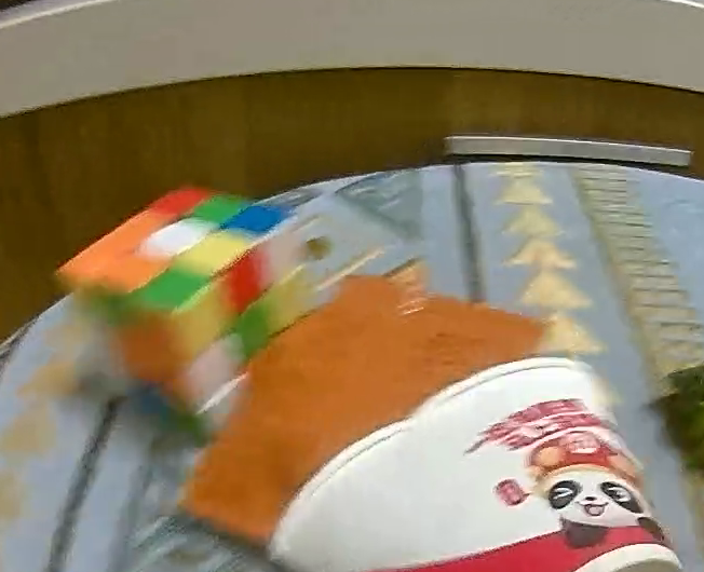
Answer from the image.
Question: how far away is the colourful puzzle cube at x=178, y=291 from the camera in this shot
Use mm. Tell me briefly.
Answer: Somewhere near 178 mm.

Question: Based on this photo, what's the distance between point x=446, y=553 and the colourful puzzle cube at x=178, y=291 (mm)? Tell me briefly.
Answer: Best guess: 101 mm.

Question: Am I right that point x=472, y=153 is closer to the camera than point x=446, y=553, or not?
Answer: No.

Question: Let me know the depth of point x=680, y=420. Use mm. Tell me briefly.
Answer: 194 mm.

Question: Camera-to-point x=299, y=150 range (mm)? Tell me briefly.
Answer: It's about 353 mm away.

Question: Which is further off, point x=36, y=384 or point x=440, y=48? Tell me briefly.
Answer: That would be point x=440, y=48.

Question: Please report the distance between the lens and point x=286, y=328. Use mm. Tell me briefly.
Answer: Roughly 217 mm.

